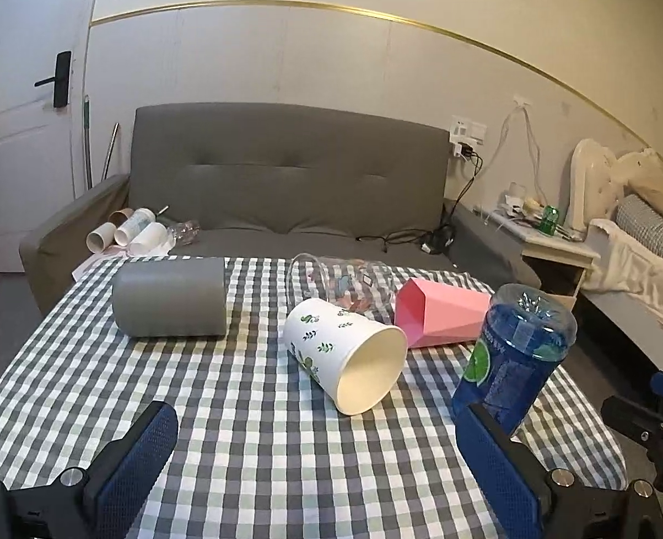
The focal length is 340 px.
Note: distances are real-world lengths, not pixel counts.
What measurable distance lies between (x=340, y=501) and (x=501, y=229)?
4.129 ft

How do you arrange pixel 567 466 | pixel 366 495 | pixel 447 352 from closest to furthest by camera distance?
pixel 366 495 < pixel 567 466 < pixel 447 352

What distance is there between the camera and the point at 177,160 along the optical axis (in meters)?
1.061

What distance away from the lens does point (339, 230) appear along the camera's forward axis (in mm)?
1192

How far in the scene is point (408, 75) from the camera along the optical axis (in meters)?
1.129

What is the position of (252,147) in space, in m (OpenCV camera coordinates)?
(-0.262, -0.421, 1.088)

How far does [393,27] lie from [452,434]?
4.390 ft

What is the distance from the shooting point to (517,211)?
120.9 cm

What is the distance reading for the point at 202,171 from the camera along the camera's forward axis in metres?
1.081

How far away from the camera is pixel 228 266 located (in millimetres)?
433

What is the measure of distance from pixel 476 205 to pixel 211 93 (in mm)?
1163

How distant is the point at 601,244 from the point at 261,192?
57.52 inches

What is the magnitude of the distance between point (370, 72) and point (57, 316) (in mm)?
1230

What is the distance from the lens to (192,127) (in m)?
1.041

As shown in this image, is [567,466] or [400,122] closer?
[567,466]

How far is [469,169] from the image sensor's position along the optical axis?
1.279m

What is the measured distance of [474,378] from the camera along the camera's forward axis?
224 millimetres

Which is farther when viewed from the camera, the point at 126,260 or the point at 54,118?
the point at 54,118

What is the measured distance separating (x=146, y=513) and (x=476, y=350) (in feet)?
0.801

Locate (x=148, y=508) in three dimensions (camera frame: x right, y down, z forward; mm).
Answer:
(-106, 135, 139)

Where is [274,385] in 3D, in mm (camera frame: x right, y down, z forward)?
(-45, 91, 254)

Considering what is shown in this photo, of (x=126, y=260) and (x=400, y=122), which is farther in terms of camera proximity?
(x=400, y=122)

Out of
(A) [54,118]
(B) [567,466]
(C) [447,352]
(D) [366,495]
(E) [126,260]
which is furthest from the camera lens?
(A) [54,118]
